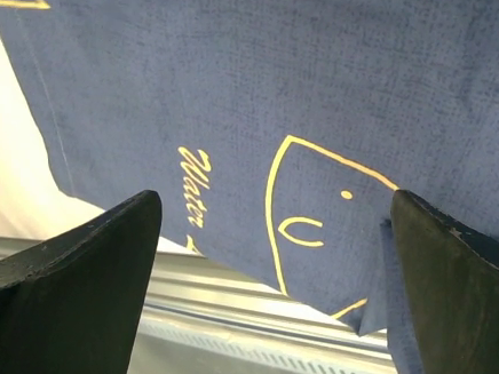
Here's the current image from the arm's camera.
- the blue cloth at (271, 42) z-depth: 22 cm.
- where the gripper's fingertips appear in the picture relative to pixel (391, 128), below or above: Below.
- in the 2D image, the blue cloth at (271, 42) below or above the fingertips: Above.
